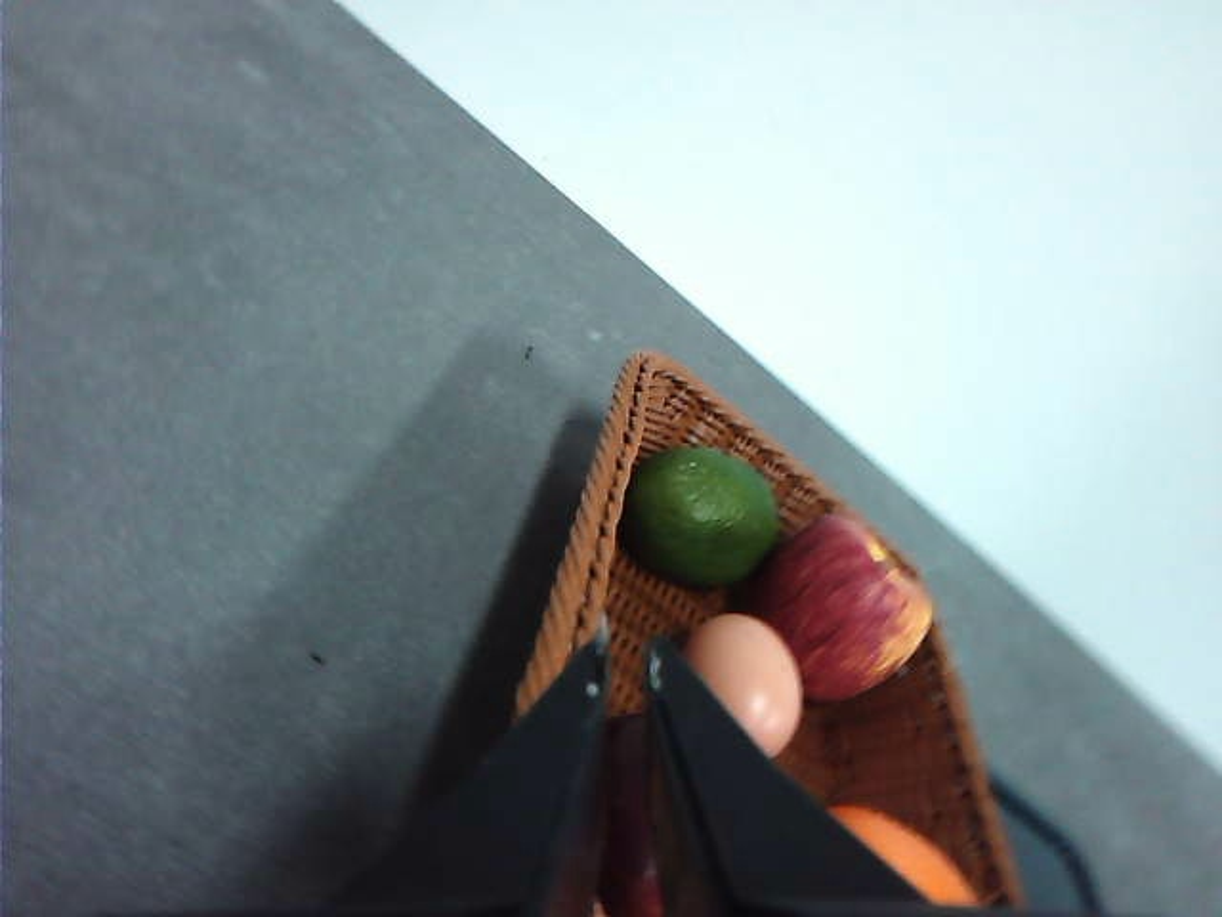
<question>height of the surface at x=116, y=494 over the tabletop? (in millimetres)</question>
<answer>0mm</answer>
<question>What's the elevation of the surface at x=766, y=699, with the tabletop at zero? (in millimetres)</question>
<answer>49mm</answer>
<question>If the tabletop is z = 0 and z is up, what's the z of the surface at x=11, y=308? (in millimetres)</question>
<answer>0mm</answer>
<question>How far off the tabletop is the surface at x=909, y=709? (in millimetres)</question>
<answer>47mm</answer>
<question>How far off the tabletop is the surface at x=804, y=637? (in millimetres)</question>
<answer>44mm</answer>
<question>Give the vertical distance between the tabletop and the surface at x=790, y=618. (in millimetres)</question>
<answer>44mm</answer>
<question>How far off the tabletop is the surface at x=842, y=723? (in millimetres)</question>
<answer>19mm</answer>
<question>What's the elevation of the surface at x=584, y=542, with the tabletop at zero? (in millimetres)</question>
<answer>65mm</answer>
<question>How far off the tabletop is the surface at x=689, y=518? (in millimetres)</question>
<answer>52mm</answer>
